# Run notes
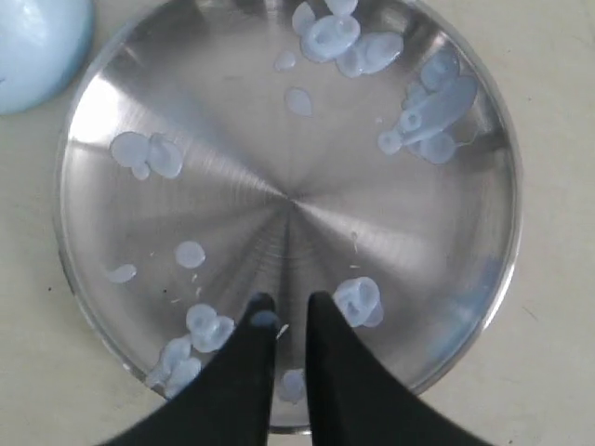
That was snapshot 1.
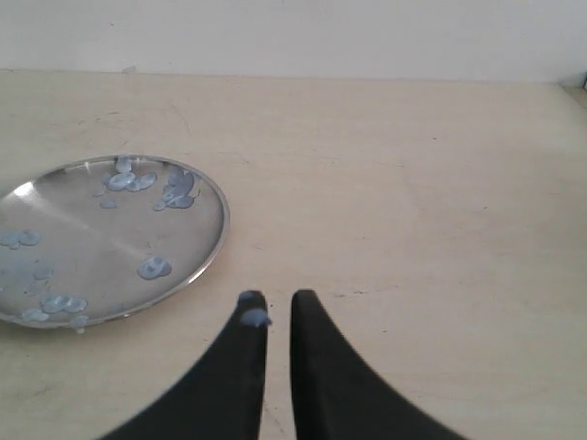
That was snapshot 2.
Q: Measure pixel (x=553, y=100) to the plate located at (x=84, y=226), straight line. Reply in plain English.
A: About 57.5 cm.
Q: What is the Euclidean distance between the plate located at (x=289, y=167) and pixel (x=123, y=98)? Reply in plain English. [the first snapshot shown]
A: Estimated: 7.9 cm.
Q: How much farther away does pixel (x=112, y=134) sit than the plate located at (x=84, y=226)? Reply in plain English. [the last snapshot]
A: 12.4 cm, approximately.
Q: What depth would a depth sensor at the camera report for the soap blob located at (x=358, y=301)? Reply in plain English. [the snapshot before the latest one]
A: Roughly 21.1 cm.
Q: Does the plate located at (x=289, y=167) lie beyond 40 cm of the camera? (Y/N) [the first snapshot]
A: N
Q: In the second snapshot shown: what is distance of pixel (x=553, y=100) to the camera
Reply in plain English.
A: Depth: 61.8 cm.
